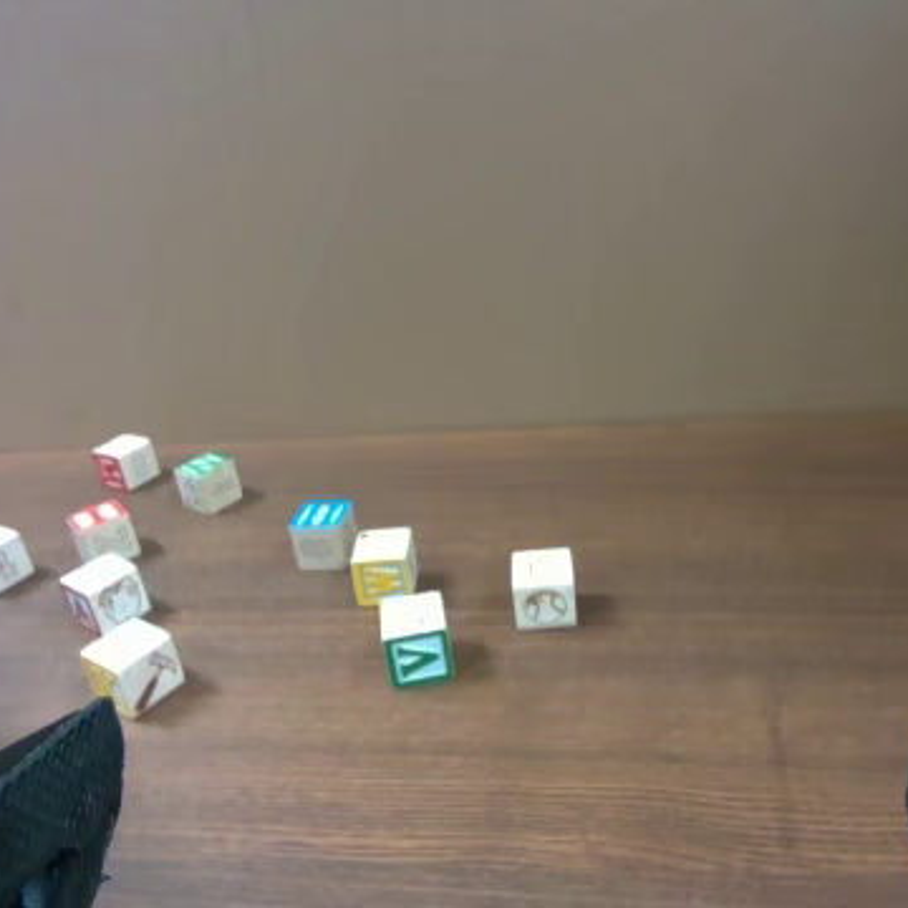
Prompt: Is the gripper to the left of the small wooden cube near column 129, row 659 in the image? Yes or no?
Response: No

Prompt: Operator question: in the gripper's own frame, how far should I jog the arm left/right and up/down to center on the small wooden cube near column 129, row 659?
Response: Left 0.177 meters; down 0.167 meters

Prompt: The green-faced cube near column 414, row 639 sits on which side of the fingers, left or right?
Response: Left

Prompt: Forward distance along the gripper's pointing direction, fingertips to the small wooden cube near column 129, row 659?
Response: 0.223 meters

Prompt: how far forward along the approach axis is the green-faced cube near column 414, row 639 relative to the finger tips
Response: 0.229 meters

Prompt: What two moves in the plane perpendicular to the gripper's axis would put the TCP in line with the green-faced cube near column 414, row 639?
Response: Left 0.048 meters; down 0.159 meters

